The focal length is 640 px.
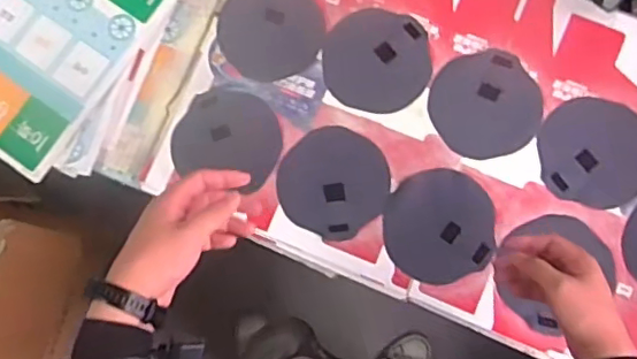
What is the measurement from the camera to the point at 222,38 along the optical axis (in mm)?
930

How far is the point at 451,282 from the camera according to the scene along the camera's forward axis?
0.828 metres

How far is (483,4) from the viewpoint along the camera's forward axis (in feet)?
2.979

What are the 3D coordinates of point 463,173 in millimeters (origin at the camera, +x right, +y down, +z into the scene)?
(197, -9, 870)

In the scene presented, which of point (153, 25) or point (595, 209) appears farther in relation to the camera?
point (153, 25)

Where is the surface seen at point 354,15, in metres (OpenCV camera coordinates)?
(0.051, -0.232, 0.911)

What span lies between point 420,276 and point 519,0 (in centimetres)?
40.9

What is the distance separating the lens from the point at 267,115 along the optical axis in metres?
0.899

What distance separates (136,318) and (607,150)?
660 millimetres

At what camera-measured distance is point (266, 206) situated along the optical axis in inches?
34.99

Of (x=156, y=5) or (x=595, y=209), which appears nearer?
(x=595, y=209)

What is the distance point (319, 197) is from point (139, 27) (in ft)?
1.188

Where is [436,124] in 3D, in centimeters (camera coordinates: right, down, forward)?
(16.3, -7.6, 89.2)

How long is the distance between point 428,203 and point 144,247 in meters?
0.435

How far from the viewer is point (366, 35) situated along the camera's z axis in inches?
35.64

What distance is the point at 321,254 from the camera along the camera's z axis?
86.9 centimetres

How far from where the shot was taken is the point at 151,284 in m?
0.533

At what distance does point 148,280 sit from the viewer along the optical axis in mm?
533

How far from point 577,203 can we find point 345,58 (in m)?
0.369

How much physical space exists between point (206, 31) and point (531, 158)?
0.493 meters
